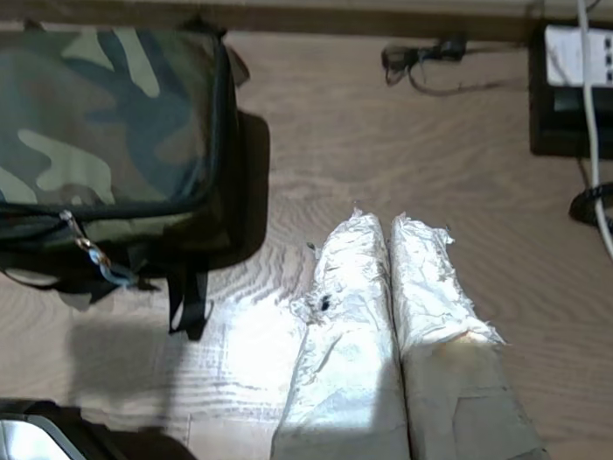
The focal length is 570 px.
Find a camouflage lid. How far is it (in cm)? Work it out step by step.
Location: (48, 118)
Edge pixels: (51, 31), (51, 205)
Size in the image = 205 - 31 = 174 px
Physical size ≈ 17.1 cm
Depth = focal length · physical size / size in the image = 570 · 17.1 / 174 = 56.0 cm
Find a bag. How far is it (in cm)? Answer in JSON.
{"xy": [59, 162], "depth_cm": 52.6}
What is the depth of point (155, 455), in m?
0.632
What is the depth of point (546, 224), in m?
0.687
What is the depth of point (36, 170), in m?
0.525
